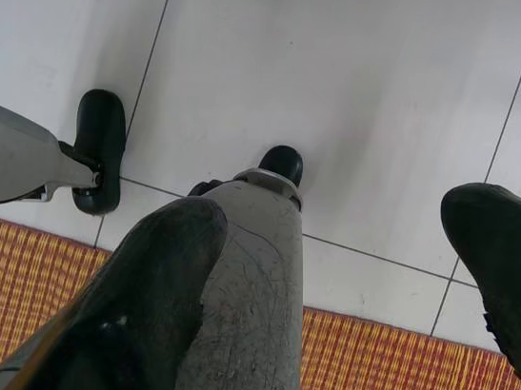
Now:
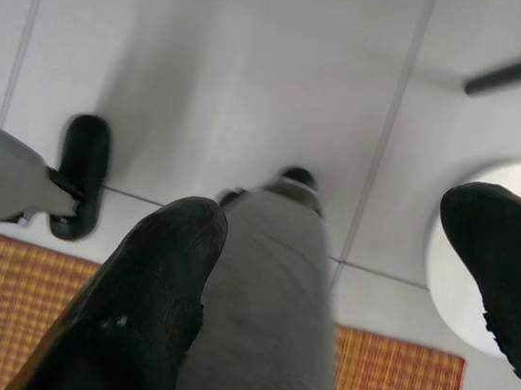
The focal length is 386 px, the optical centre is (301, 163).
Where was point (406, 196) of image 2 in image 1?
out of view
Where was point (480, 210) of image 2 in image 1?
on the gripper
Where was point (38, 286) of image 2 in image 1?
hidden
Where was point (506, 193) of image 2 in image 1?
on the gripper
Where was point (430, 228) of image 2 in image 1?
out of view
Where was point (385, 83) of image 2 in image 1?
[493, 104]
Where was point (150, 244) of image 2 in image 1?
on the gripper
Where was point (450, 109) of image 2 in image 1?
out of view
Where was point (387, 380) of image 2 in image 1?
out of view
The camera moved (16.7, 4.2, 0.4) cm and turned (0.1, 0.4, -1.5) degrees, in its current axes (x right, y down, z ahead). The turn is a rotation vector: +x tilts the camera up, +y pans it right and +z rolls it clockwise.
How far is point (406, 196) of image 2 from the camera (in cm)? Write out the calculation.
In image 1: out of view, so can't triangulate
Estimated depth ≈ 60.6 cm
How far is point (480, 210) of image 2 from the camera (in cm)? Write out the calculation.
In image 1: it moves with the camera, so can't triangulate
Estimated depth ≈ 8.8 cm
